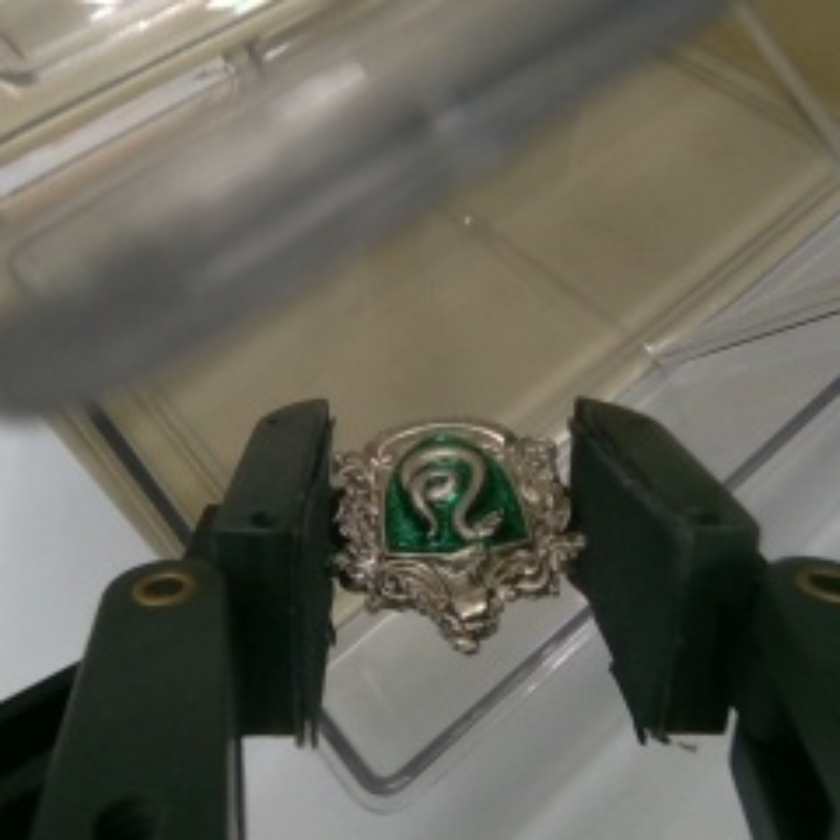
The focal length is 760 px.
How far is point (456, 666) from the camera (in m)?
0.178
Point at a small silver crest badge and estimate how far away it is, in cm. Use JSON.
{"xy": [453, 505], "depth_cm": 8.8}
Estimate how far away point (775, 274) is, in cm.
23.1
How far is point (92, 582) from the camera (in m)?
0.194
